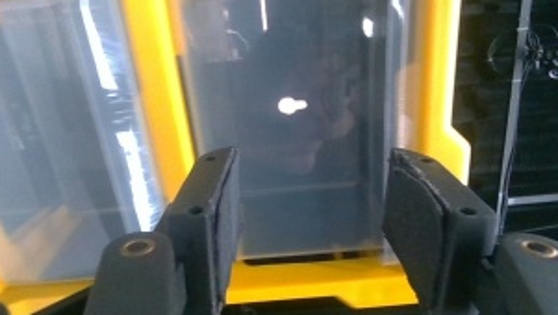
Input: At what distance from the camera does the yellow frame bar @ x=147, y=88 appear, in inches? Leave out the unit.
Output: 5.4
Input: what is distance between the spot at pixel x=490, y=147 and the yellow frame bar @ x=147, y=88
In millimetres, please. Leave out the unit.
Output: 2142
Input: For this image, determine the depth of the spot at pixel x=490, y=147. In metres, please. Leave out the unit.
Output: 1.981
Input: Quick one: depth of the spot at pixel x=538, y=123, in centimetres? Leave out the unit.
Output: 194.7
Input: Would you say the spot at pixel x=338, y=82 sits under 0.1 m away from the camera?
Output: No.
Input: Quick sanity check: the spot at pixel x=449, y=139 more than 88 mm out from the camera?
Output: Yes.
